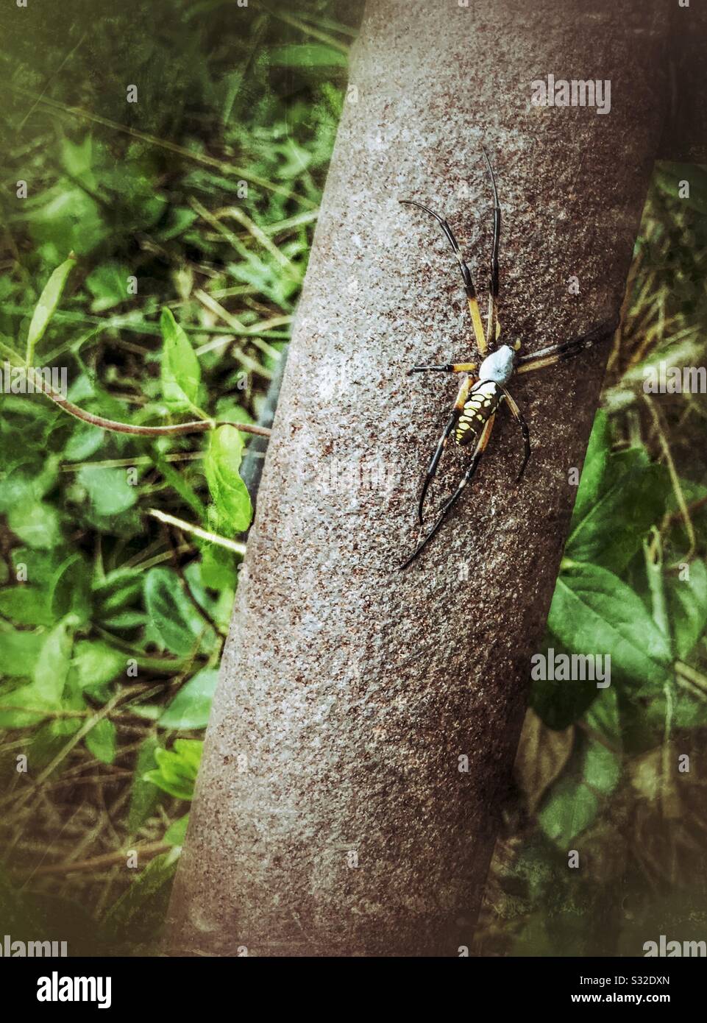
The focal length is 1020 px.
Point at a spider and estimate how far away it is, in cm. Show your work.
Location: (485, 377)
Opposite edges: (402, 570), (485, 149)
Size in the image = √((485 - 402)² + (570 - 149)²) = 429 px
True size ≈ 8.3 cm
Depth = focal length × true size / size in the image = 1020 × 8.3 / 429 = 19.7 cm
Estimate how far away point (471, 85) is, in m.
0.196
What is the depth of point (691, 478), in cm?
24.8
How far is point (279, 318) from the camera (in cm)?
24.9
